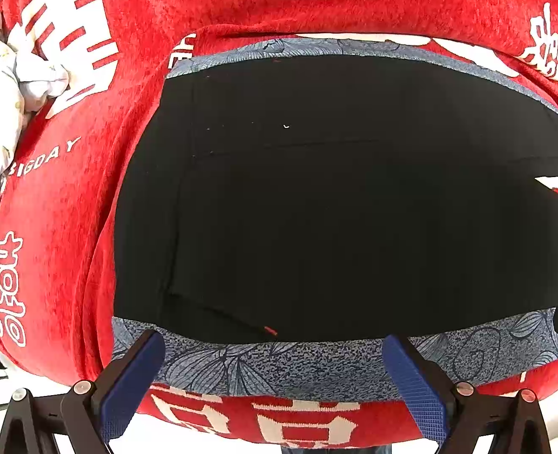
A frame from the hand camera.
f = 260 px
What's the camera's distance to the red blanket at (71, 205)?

23.9cm

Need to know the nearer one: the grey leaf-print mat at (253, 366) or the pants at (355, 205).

the grey leaf-print mat

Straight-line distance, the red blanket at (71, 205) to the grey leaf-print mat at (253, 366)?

27.7cm

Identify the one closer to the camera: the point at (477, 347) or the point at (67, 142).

the point at (477, 347)

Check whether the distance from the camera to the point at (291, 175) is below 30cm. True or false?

true

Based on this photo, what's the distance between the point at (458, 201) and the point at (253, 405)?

22.1cm

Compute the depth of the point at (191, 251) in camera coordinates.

17.3cm

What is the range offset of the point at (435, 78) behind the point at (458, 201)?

4.2cm

